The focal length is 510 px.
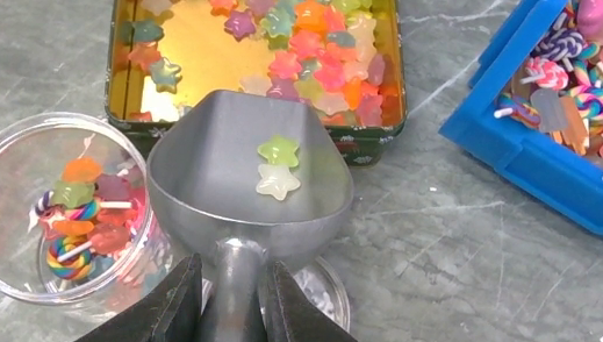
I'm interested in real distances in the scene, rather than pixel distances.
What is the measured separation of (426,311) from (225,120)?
0.185m

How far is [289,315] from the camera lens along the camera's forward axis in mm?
97

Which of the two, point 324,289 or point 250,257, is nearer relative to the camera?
point 250,257

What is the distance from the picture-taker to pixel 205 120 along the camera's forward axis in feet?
0.639

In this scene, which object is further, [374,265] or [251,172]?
[374,265]

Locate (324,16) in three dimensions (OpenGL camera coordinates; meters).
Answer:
(0.015, 0.106, -0.360)

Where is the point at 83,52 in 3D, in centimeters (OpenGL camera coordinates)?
(-15.2, 8.2, -34.2)

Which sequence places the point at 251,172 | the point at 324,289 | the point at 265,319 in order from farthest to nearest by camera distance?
the point at 324,289 → the point at 251,172 → the point at 265,319

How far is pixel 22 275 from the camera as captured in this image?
0.918ft

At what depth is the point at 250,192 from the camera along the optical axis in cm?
18.2

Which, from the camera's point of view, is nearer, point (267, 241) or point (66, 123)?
point (267, 241)

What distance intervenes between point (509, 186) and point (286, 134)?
0.687ft

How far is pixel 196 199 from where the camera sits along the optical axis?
178 mm

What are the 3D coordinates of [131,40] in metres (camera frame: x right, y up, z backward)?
(-0.114, 0.087, -0.333)

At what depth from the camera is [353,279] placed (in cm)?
30.8

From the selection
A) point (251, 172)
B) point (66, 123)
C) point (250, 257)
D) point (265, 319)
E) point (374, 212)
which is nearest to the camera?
point (265, 319)

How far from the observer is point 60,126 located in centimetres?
22.7

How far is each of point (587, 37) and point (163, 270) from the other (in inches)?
11.79

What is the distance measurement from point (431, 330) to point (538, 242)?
94 mm

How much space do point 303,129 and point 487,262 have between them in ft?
0.614

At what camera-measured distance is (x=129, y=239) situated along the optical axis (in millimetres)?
279

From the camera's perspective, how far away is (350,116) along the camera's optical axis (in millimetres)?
332

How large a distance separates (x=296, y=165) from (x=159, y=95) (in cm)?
17.7
